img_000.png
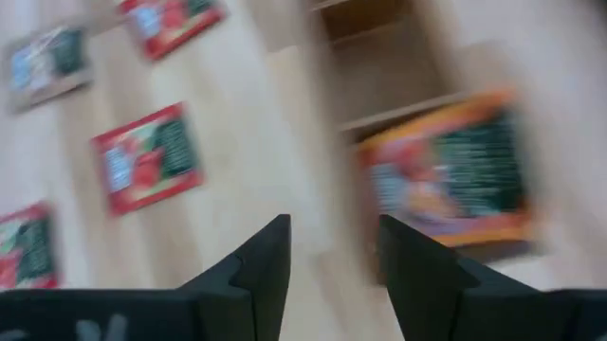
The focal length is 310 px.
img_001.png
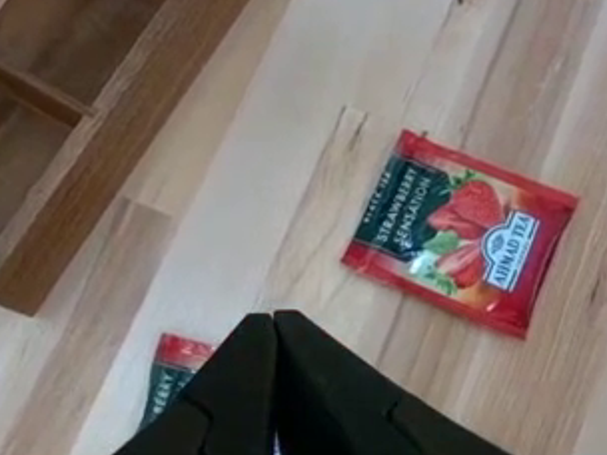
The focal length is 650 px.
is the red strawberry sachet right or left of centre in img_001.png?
right
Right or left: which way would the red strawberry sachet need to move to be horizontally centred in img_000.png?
right
